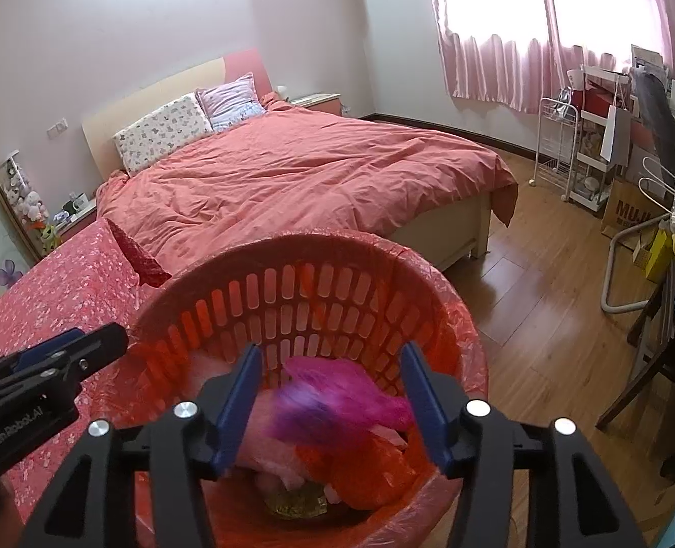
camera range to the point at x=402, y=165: 89.0 centimeters
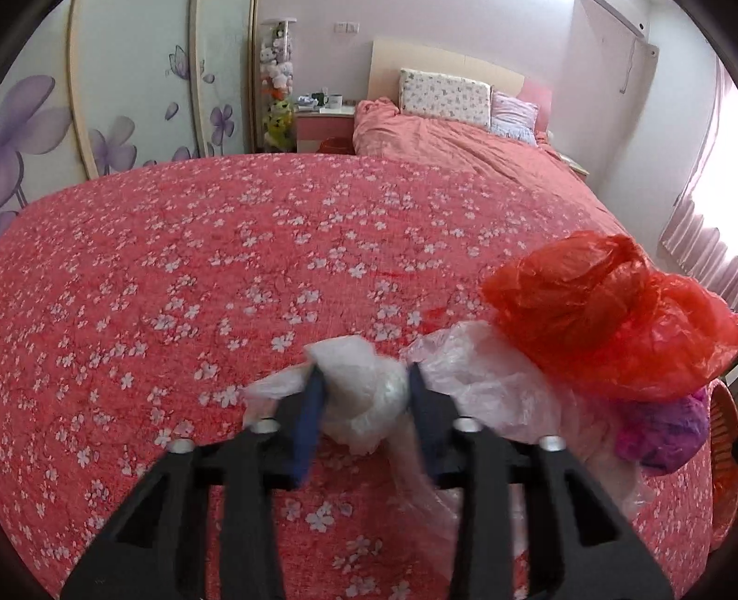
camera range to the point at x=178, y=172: 27.9 centimeters
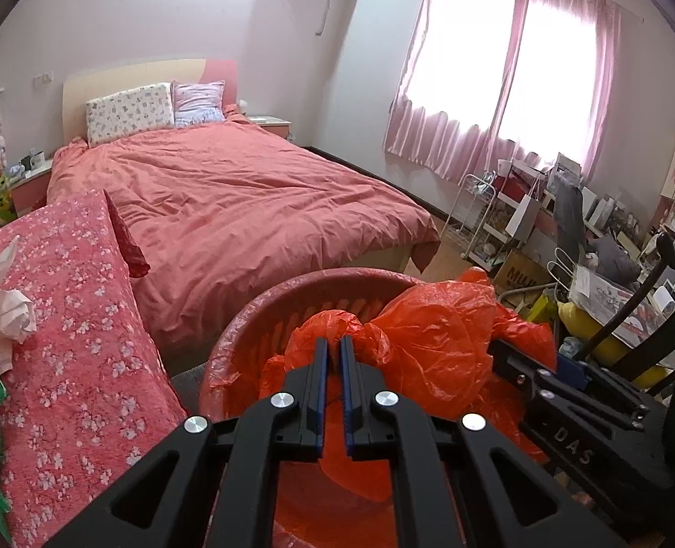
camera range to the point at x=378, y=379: 8.8 centimeters
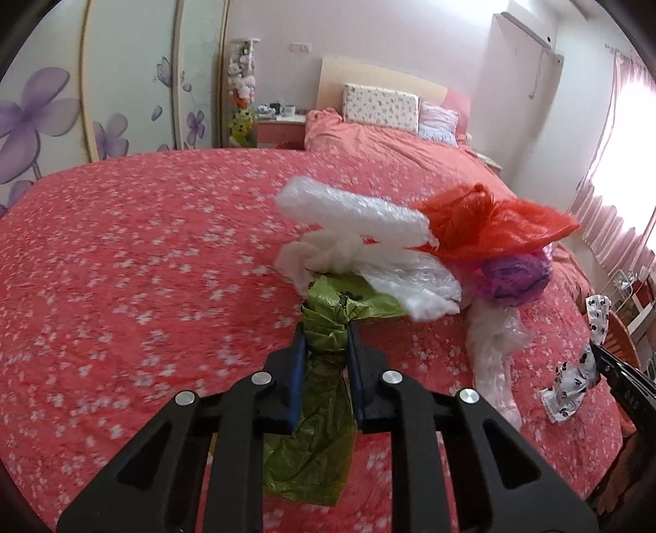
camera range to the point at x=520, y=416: 12.8 centimeters
